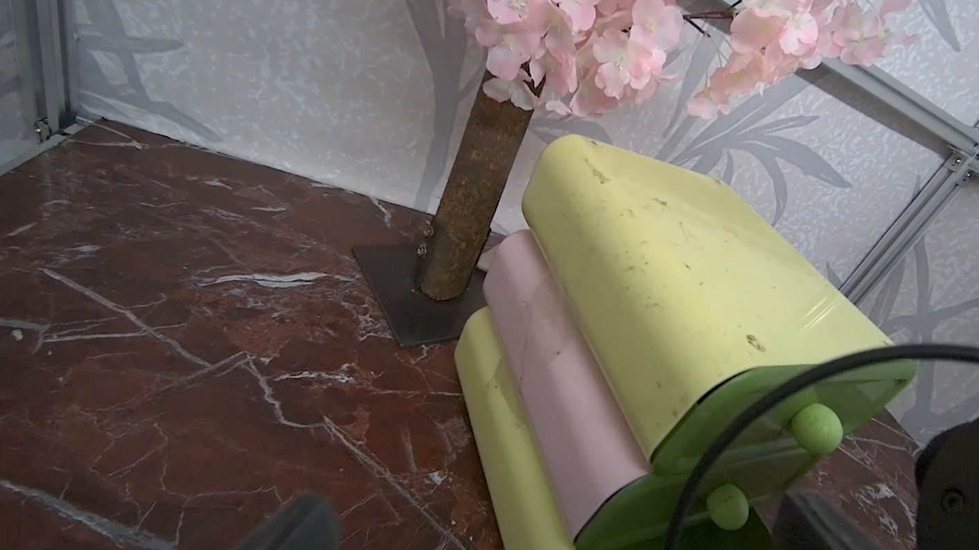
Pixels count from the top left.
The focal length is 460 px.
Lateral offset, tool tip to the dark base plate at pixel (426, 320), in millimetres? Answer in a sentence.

Lining my fingers up with the dark base plate at pixel (426, 320) takes a sideways move of 125 mm to the left.

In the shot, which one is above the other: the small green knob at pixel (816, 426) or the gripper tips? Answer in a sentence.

In the shot, the small green knob at pixel (816, 426) is above the gripper tips.

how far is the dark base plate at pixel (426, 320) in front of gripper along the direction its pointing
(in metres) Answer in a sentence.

The remaining forward travel before the fingers are even with the dark base plate at pixel (426, 320) is 0.316 m.

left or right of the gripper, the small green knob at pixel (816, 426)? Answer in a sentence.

To bring the tool in line with the small green knob at pixel (816, 426), nudge it right.

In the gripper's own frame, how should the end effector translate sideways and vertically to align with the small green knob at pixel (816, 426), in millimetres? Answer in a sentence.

To line the gripper up with the small green knob at pixel (816, 426) in its own frame, it should move 133 mm to the right and 92 mm down.

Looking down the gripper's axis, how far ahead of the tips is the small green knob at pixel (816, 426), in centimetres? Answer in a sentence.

Along the tool axis, the small green knob at pixel (816, 426) sits beyond the tool tip by 11.1 cm.

